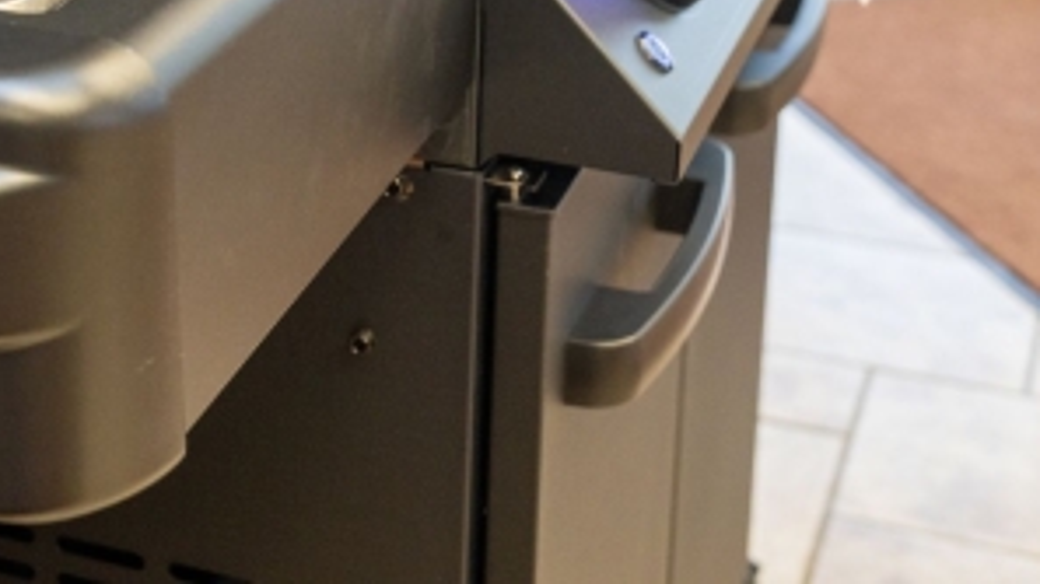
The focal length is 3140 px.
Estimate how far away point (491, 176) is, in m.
1.620
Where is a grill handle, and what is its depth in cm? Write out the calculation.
Location: (670, 305)
Edge pixels: (586, 407), (730, 152)
Apparent size = √((730 − 586)² + (407 − 152)²) = 293 px
Real size ≈ 15.8 cm
Distance from the camera = focal length × real size / apparent size = 3140 × 15.8 / 293 = 169.3 cm
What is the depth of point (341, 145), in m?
1.452
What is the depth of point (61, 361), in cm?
128.2
